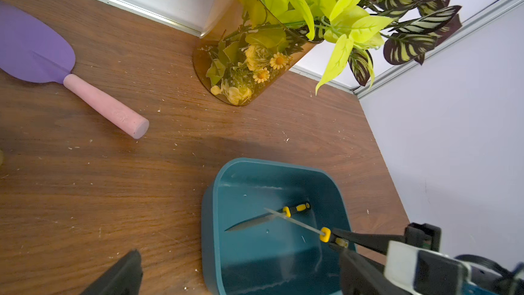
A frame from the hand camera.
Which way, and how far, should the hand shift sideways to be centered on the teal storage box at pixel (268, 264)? 4.5 cm right, approximately.
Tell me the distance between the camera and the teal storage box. I'd say 29.7 cm.
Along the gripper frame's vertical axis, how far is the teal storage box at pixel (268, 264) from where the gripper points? Go 19.7 cm down.
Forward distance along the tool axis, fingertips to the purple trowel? Around 18.9 cm to go.
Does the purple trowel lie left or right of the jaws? Left, as far as I can tell.
